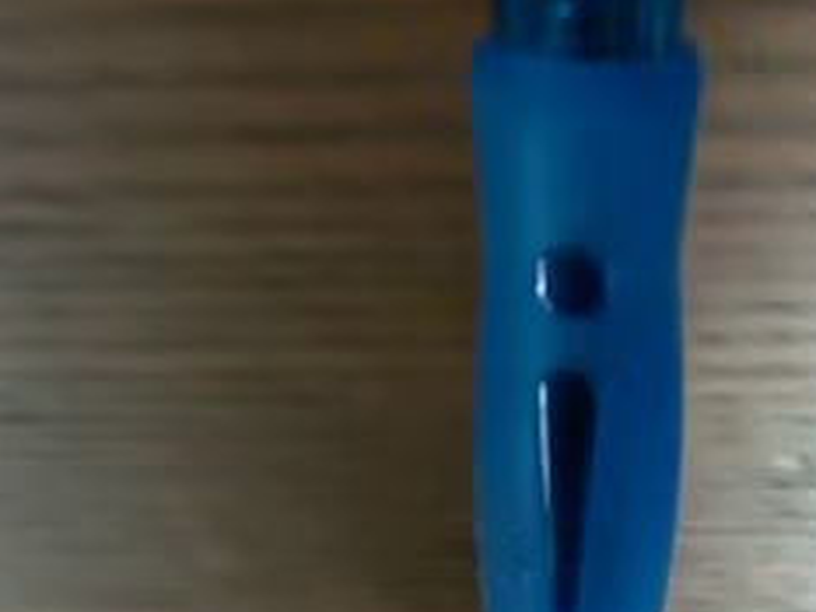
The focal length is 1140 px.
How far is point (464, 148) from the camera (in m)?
0.062
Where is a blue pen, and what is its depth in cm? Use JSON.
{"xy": [590, 64], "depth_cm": 5.6}
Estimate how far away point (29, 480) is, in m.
0.076
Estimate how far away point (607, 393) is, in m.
0.065
